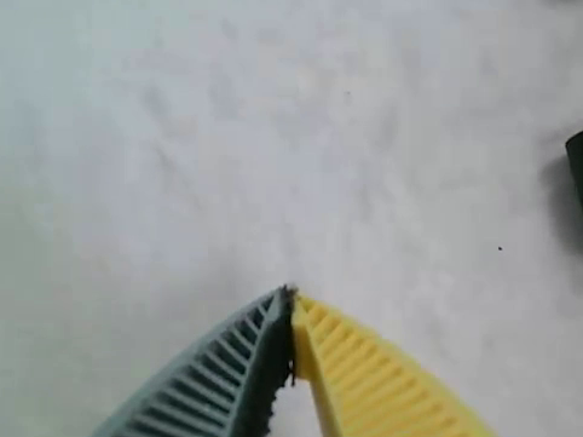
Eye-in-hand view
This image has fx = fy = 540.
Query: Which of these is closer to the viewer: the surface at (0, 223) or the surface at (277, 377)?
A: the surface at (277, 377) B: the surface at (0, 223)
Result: A: the surface at (277, 377)
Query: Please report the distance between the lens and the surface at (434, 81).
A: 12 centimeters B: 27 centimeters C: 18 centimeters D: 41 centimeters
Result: C: 18 centimeters
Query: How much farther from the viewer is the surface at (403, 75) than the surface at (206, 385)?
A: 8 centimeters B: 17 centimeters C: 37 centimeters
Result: A: 8 centimeters
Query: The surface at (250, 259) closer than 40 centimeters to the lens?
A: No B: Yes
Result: B: Yes
